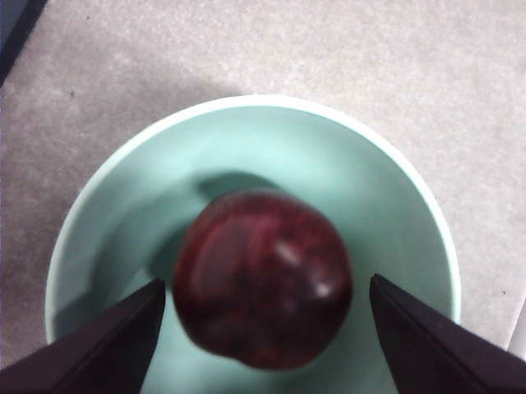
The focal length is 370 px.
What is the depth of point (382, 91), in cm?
17.7
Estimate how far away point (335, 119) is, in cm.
11.4
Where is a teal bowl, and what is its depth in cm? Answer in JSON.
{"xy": [246, 103], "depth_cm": 11.1}
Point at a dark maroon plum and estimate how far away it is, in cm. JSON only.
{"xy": [263, 247], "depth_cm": 10.8}
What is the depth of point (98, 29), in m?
0.17
